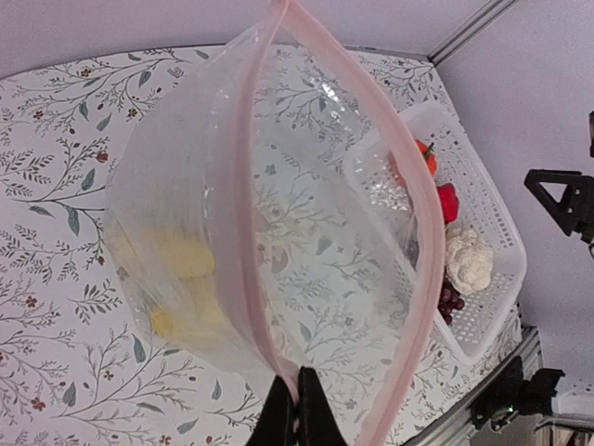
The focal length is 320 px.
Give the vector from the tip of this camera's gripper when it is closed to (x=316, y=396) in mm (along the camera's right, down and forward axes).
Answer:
(6, -6, -20)

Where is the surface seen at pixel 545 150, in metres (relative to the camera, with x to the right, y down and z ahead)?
(0.537, -0.146, 0.520)

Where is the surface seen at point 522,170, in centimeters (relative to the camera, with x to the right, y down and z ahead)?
(51.4, -11.0, 58.3)

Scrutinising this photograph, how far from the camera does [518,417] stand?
1.705 feet

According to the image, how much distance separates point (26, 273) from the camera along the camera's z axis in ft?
0.918

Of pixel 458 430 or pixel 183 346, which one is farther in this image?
pixel 458 430

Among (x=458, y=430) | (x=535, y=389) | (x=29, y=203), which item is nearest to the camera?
(x=29, y=203)

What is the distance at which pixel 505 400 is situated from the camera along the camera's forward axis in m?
0.461

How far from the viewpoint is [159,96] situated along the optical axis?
39.3 centimetres

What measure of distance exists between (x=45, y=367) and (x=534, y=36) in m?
0.994

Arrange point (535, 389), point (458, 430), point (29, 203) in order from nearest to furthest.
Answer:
point (29, 203) < point (535, 389) < point (458, 430)

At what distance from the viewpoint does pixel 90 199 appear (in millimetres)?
332

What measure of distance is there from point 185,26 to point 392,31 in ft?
1.357

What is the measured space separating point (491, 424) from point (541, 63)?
765mm

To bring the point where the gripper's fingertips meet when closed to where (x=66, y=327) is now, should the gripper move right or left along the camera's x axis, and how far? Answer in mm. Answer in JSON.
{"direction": "left", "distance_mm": 265}

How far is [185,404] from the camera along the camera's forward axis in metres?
0.317

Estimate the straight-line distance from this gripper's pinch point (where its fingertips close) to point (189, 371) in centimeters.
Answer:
29.6

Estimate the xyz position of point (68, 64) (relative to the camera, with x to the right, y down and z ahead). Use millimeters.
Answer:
(-336, -230, 349)

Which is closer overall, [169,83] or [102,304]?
[102,304]

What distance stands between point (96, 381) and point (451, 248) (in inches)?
20.78

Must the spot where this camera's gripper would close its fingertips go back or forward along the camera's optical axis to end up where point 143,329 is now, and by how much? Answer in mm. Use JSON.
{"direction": "forward", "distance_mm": 229}

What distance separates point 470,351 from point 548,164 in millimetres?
449

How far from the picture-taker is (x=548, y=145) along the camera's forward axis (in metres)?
0.511

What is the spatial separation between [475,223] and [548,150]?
0.263 meters

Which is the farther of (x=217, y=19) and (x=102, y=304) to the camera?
(x=217, y=19)

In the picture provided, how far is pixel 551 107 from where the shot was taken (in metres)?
0.479

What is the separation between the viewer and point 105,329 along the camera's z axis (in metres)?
0.305
